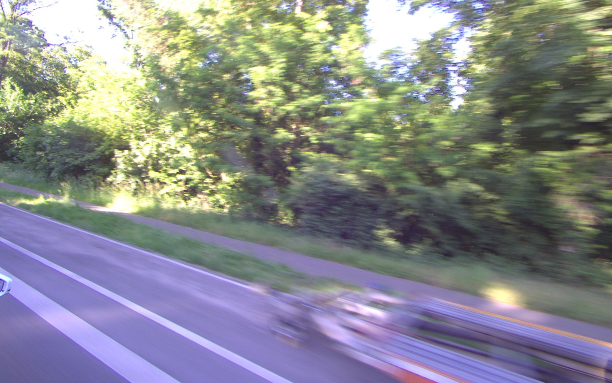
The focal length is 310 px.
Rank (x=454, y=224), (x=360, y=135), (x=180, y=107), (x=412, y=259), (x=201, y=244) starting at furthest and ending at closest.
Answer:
(x=180, y=107)
(x=360, y=135)
(x=454, y=224)
(x=412, y=259)
(x=201, y=244)

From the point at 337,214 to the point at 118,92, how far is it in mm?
15358

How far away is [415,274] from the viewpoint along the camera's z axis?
804 cm

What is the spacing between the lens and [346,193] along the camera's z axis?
980 cm

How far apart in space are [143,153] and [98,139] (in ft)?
13.9

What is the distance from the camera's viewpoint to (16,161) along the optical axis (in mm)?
26043

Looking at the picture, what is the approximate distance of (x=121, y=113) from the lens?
68.9ft

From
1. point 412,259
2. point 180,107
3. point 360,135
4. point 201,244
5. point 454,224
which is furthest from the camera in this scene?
point 180,107

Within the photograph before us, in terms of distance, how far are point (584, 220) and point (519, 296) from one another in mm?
3215

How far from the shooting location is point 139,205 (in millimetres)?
15283

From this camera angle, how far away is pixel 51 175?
68.8 feet

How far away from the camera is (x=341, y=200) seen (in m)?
10.1

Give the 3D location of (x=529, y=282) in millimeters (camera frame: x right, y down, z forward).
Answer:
(5338, 1903, 7563)

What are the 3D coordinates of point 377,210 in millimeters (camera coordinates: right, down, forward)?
(2346, 338, 10478)

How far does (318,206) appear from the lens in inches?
414

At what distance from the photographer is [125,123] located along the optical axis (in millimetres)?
19864

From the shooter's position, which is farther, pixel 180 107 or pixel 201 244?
pixel 180 107

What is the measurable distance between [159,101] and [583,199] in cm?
1546

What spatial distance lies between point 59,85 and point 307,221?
42780 mm

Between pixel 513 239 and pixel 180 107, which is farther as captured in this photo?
pixel 180 107

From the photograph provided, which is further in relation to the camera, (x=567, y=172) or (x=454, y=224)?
(x=454, y=224)

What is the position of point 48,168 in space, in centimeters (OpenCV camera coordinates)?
(-1721, -200, 2094)

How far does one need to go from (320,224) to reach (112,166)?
54.2 ft
